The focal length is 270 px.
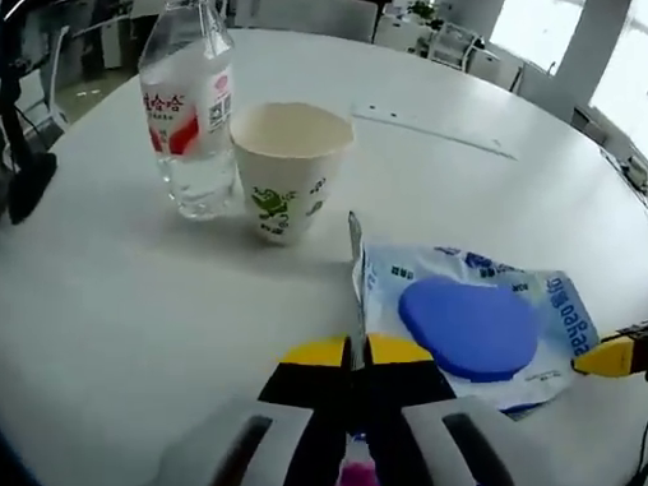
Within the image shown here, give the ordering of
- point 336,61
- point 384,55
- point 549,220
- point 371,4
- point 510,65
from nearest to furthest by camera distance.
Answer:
1. point 549,220
2. point 336,61
3. point 384,55
4. point 371,4
5. point 510,65

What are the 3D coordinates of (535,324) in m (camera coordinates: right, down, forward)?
(0.146, 0.064, 0.142)

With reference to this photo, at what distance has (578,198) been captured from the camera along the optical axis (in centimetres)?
33.0

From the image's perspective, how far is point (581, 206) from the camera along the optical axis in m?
0.315

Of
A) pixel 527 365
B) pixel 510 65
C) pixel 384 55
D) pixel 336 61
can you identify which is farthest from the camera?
pixel 510 65

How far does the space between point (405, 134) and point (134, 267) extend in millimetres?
335

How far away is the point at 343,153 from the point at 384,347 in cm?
10.3

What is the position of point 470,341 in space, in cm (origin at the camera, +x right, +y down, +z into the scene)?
(8.0, 5.8, 12.9)

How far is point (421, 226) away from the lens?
225mm

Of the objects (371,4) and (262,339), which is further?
(371,4)

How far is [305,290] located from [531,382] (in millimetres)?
162

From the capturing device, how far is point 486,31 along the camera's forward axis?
8.481ft

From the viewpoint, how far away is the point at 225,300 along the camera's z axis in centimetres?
16.3

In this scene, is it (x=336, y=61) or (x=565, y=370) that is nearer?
(x=565, y=370)

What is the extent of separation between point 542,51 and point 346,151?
3.637m

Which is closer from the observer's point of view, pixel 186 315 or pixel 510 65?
pixel 186 315

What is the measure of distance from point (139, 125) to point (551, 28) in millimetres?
3810

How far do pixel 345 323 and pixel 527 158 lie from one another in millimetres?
449

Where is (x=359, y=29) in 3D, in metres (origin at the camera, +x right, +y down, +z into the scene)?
(0.103, -0.762, 0.743)

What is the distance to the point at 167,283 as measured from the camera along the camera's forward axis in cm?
16.1

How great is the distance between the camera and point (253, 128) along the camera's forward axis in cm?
15.7

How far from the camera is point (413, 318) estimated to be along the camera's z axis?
140mm

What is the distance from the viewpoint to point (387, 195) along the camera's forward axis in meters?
0.243
